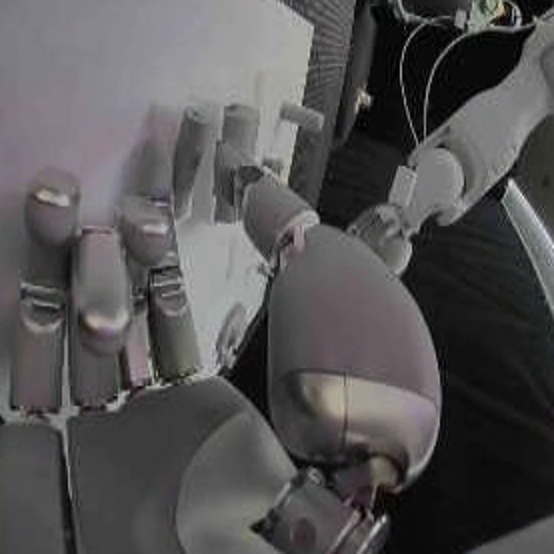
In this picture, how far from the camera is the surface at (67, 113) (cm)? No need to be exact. About 7 centimeters from the camera.
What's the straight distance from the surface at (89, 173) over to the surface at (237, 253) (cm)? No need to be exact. ~19 centimeters
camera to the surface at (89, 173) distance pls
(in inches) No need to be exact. About 4 inches from the camera.
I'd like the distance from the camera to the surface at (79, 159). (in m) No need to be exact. Approximately 0.08 meters.
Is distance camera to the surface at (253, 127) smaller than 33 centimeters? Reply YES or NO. YES
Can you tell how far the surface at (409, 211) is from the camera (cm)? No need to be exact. Looks like 41 centimeters.
